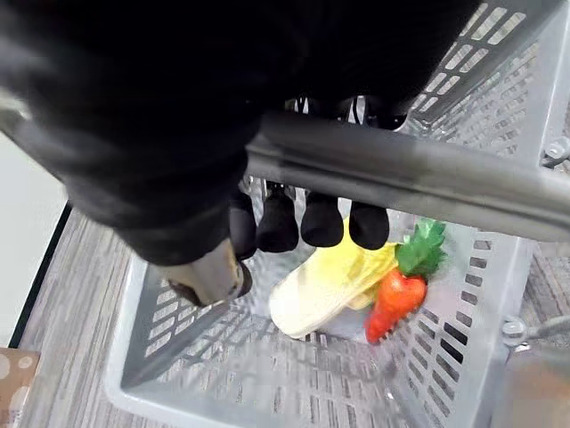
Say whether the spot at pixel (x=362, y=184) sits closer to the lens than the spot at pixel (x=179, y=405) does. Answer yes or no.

yes

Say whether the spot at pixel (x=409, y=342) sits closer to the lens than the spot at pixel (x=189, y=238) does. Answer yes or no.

no

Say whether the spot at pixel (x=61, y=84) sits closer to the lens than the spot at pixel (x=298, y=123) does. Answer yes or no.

yes

